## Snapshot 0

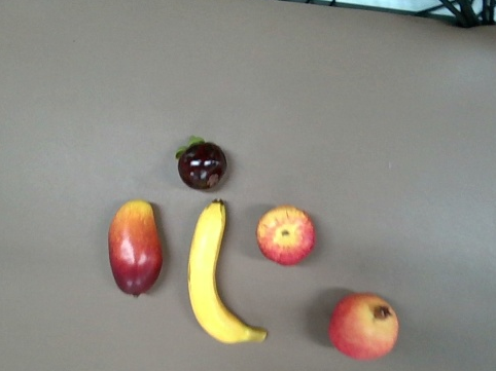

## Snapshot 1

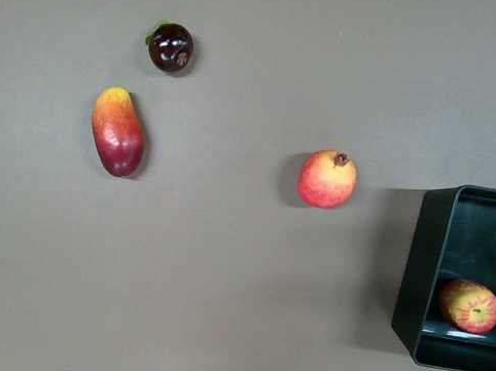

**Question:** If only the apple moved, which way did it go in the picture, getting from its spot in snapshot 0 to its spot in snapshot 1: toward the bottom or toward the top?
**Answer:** toward the top

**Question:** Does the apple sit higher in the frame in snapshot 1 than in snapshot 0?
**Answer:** yes

